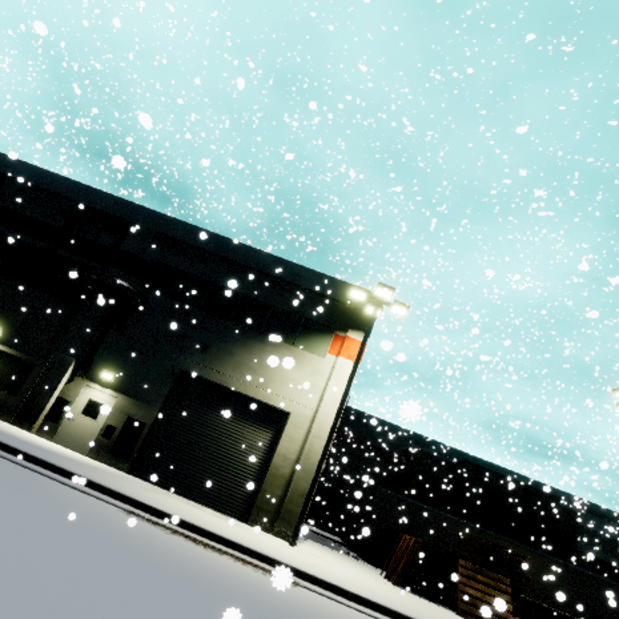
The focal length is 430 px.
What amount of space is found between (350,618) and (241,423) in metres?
10.0

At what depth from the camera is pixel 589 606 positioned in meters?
21.1

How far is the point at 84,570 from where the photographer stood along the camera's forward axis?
4.72m

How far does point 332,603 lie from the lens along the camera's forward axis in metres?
8.64

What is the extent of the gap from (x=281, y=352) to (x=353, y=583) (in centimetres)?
951

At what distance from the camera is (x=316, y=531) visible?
29350mm

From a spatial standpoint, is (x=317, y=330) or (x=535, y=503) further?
(x=535, y=503)

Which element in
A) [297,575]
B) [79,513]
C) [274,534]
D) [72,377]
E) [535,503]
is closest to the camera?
[79,513]

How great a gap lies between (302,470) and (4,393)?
12362 millimetres

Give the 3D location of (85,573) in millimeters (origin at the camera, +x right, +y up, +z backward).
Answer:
(-2591, -3065, -4658)

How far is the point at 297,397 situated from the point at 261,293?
5017 mm

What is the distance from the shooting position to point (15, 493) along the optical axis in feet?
22.7

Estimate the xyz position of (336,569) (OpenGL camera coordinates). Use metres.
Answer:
(0.80, -7.96, -12.47)

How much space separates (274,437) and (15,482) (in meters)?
10.5

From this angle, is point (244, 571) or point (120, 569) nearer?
point (120, 569)

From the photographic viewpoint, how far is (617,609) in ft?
69.3

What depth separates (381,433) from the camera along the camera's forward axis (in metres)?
38.9

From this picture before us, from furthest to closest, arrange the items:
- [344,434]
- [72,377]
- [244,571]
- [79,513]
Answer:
[344,434] → [72,377] → [244,571] → [79,513]

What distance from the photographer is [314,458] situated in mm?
16436

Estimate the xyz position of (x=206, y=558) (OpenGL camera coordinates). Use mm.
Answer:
(-2026, -4936, -8016)

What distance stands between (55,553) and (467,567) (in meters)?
14.7

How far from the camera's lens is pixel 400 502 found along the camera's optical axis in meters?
22.3

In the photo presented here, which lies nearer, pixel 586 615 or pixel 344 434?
pixel 586 615
